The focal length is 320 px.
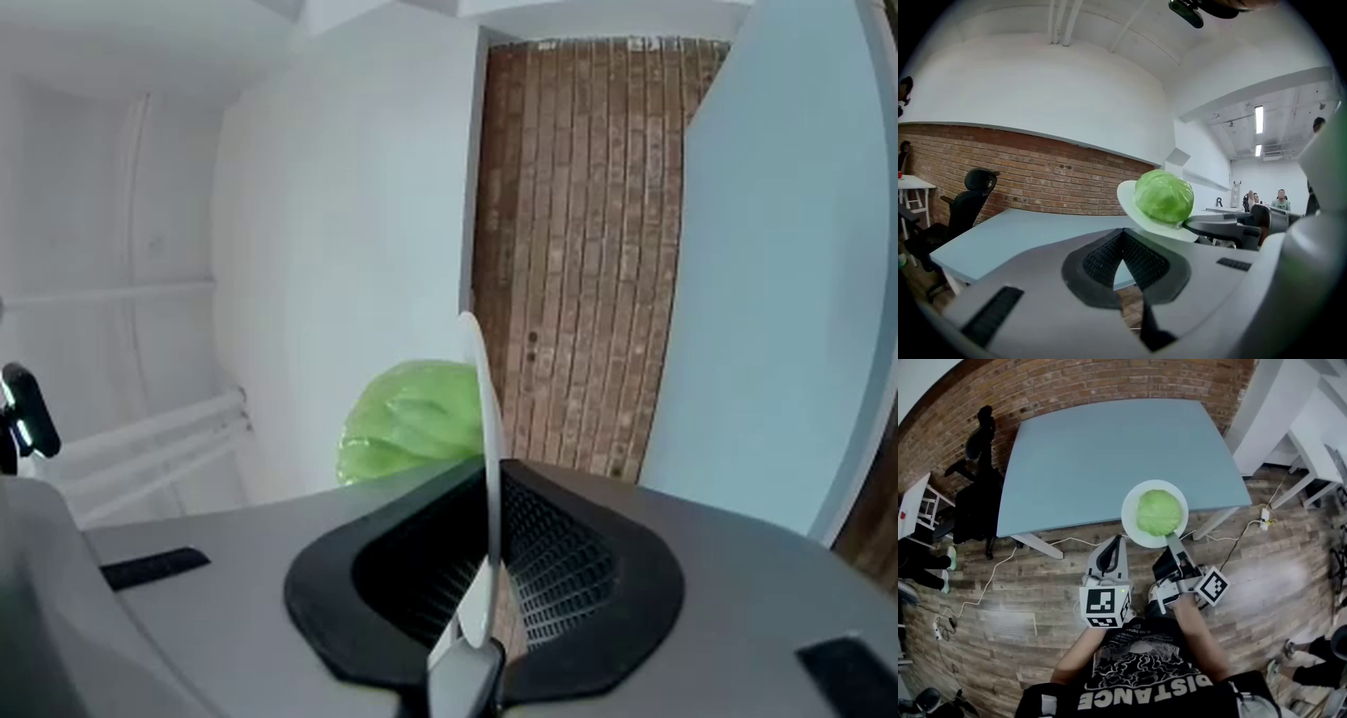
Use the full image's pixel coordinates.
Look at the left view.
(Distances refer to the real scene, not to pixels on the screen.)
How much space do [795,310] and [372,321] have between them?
113.2 cm

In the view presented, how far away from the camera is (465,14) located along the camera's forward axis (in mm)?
649

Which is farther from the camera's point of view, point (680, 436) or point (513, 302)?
point (513, 302)

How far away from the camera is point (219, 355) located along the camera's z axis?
1.790 metres

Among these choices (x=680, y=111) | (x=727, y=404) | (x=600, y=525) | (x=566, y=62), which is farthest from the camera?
(x=566, y=62)

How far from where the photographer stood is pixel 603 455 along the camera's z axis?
1.027m

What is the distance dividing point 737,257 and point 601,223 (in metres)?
0.527

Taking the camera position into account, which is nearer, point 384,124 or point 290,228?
point 384,124

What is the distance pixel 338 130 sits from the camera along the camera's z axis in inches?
40.11

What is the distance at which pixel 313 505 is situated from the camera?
0.261 ft

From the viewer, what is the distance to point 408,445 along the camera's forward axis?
0.391ft

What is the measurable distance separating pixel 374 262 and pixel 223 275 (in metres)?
1.123

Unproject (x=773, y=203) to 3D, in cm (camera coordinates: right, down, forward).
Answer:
(40.1, -17.9, 24.4)

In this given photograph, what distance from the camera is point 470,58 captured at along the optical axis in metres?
0.734

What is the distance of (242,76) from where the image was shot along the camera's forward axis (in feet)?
3.593

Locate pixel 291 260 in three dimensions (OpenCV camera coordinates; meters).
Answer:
(-0.685, -0.401, 1.287)

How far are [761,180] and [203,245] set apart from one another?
7.618ft
